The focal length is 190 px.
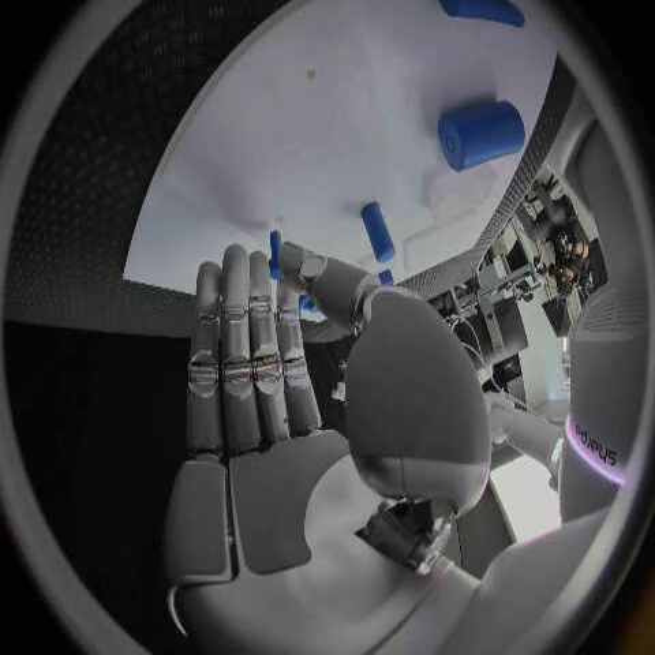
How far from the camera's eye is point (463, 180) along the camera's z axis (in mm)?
130

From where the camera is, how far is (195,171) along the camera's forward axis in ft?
0.24

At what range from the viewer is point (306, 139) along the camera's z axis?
0.08m

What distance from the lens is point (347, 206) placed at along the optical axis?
0.14 m

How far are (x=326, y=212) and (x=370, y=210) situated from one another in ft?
0.11

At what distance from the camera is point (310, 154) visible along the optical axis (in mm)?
89

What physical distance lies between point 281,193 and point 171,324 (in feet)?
0.79

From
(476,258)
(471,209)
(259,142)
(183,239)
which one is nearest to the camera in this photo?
(259,142)

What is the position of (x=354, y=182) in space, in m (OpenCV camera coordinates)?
(0.023, -0.083, 0.115)

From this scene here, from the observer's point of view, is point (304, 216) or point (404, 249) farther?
point (404, 249)

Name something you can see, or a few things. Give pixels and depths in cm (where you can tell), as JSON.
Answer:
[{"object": "small blue peg", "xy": [377, 231], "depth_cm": 12.7}, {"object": "bigger blue cylinder", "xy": [481, 133]}]

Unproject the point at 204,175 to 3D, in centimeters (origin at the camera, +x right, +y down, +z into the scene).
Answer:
(-6.7, -6.8, 7.7)

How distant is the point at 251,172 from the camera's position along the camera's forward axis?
0.288ft

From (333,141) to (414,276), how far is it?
1.131ft

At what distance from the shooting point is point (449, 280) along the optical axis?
0.51 metres

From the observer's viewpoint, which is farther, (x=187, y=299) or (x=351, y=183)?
(x=187, y=299)

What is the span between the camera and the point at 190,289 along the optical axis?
170 millimetres

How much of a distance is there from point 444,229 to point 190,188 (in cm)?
27.2
